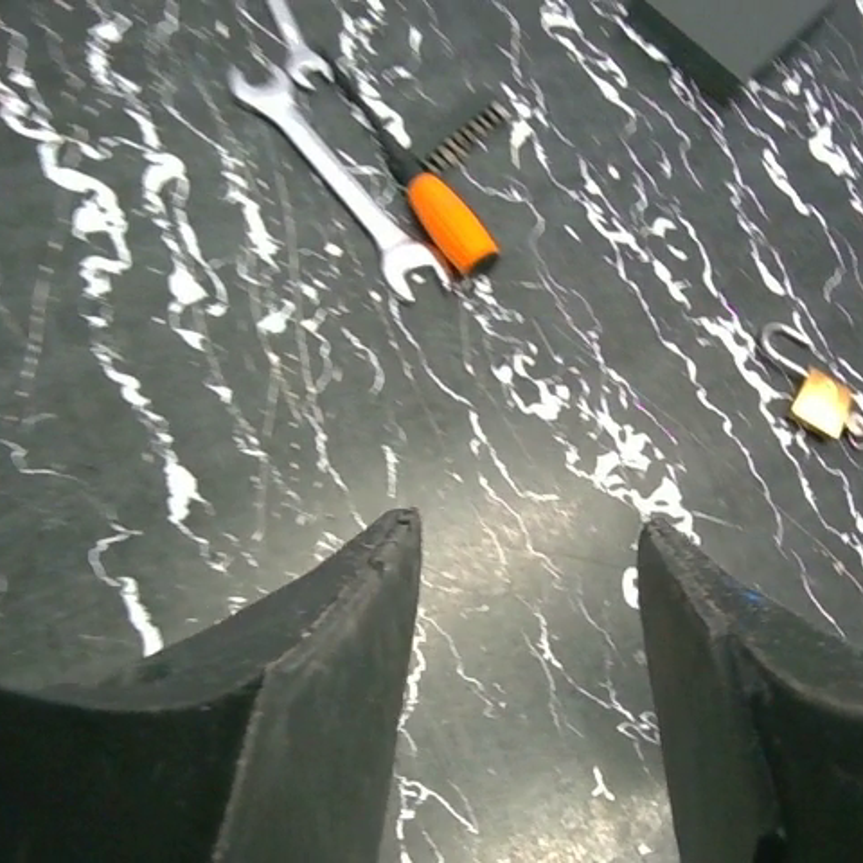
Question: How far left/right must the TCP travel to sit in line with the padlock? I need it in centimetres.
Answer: From here, 17.3 cm to the right.

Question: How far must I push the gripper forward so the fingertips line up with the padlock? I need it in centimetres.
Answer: Still 22.6 cm.

